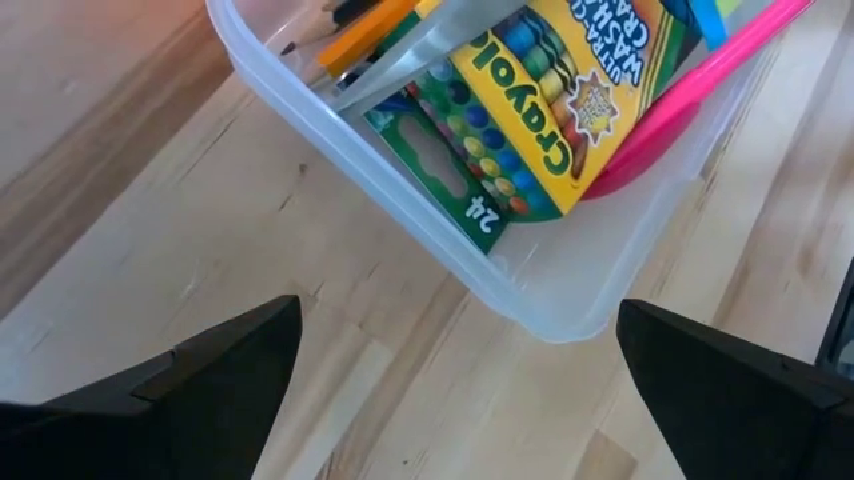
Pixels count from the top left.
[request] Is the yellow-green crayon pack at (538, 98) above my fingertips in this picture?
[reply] yes
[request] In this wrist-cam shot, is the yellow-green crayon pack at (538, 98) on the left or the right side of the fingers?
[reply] right
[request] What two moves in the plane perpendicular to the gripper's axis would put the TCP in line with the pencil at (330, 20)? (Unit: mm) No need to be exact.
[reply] left: 39 millimeters / up: 73 millimeters
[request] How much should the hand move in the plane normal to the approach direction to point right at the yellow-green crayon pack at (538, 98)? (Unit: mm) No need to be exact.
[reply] right: 21 millimeters / up: 52 millimeters
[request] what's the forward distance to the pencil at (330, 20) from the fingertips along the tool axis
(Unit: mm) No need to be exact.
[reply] 40 millimeters
